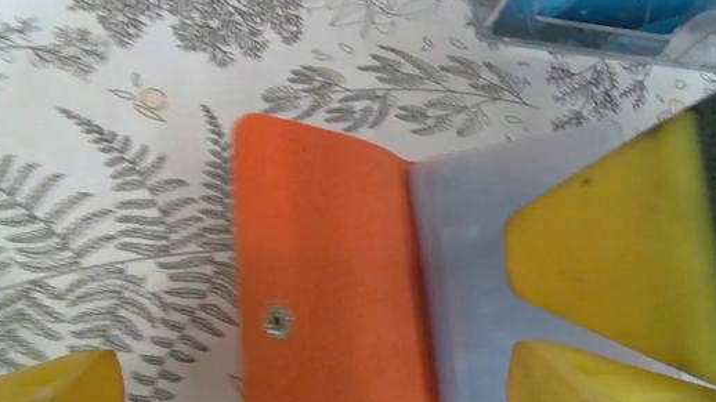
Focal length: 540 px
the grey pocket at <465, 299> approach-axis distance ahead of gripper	2 inches
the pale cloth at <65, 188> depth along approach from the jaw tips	3 inches
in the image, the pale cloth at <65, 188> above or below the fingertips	above
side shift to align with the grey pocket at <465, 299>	2 inches right
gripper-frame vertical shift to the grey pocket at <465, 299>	1 inch down
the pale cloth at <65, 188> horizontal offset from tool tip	3 inches left
